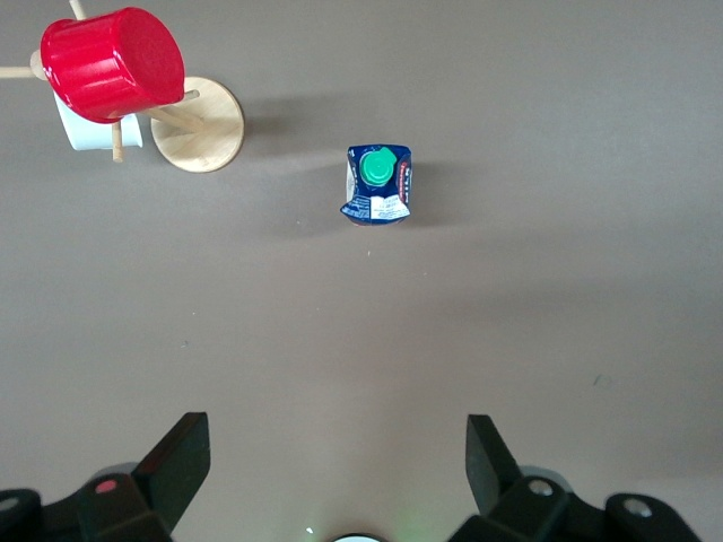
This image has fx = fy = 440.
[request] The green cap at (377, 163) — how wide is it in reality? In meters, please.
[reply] Something like 0.031 meters.
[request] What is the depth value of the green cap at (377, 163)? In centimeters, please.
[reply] The green cap at (377, 163) sits about 41.8 centimeters away.
